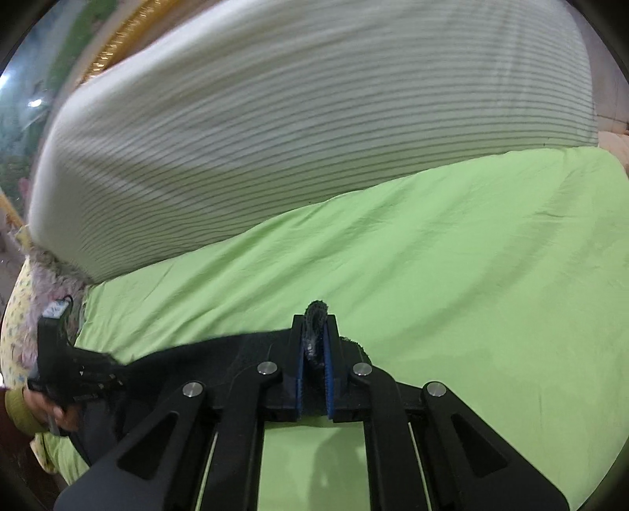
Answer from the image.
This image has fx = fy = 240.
### What's the camera's distance to the spot at (411, 210) in inches? Digits only.
8.7

### What's the camera's distance to the spot at (266, 158) in inches? Digits only.
9.9

### What's the camera's distance to the spot at (203, 65) in inches? Digits only.
7.0

